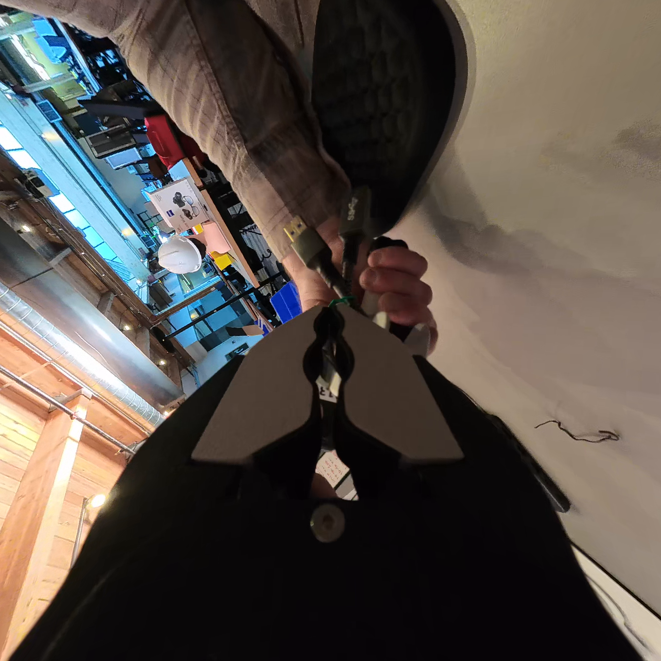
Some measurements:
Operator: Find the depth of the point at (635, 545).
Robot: The point at (635, 545) sits about 10.0 inches away.
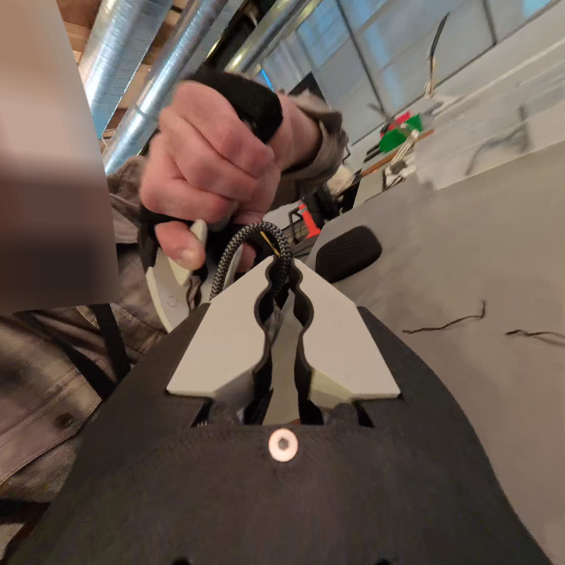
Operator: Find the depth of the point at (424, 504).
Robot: The point at (424, 504) sits about 1.7 inches away.
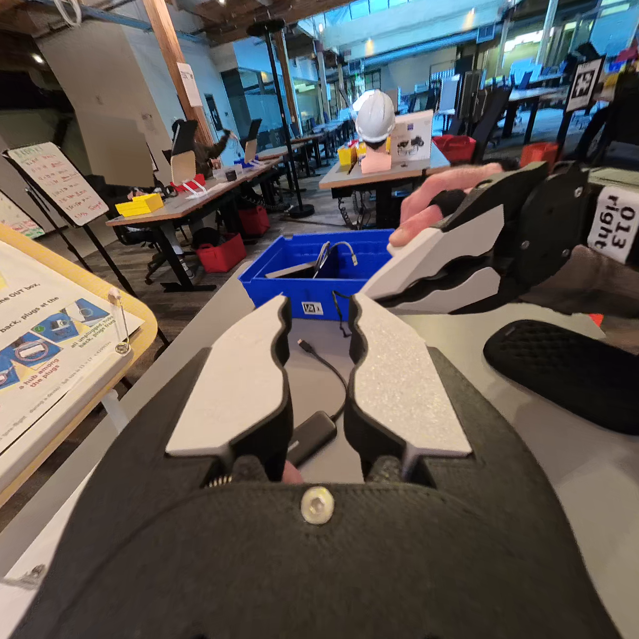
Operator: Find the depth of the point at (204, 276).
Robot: The point at (204, 276) sits about 109.5 inches away.
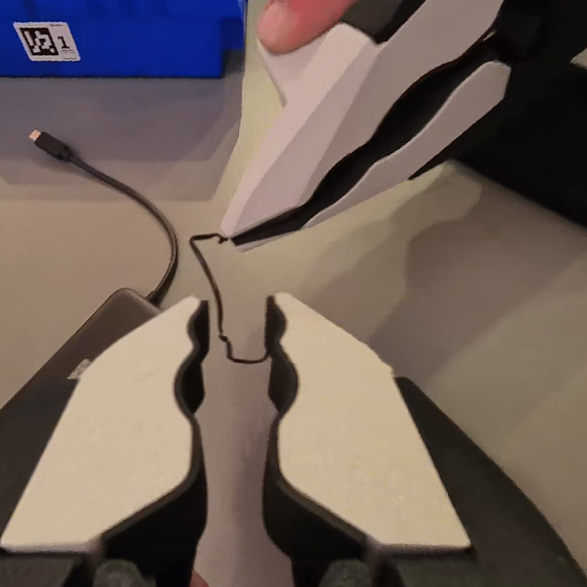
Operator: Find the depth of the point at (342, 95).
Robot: The point at (342, 95) sits about 4.8 inches away.
